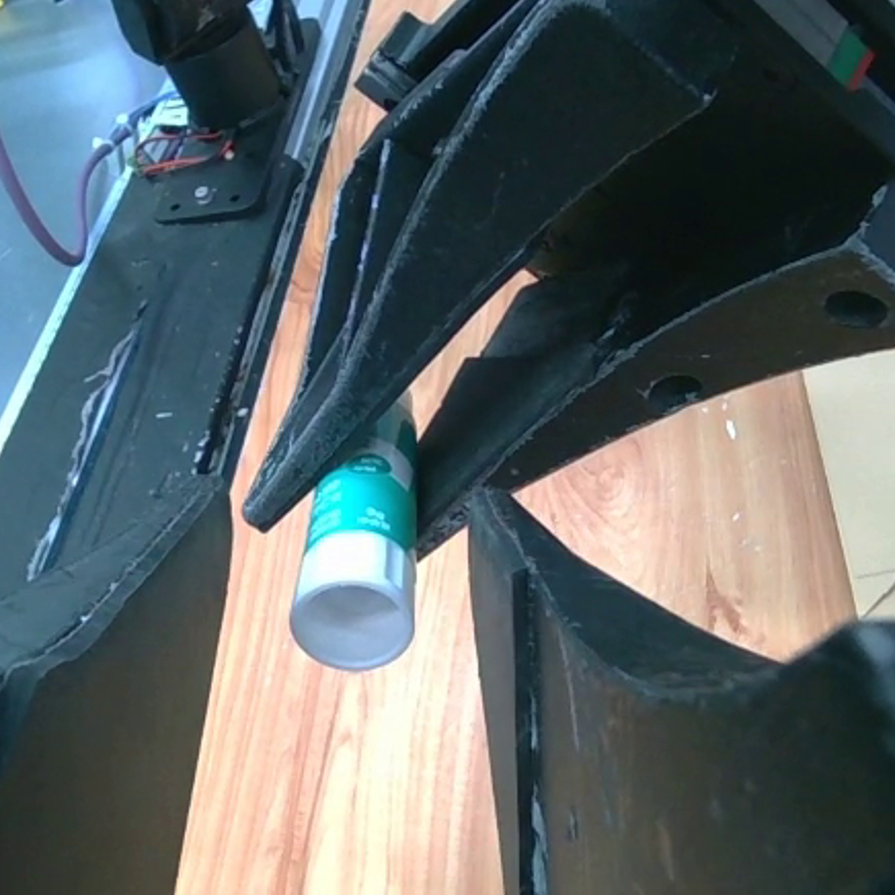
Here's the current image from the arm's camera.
Measured sideways from the fingers, the position of the glue stick is 2mm right.
The camera is separated from the glue stick by 135mm.
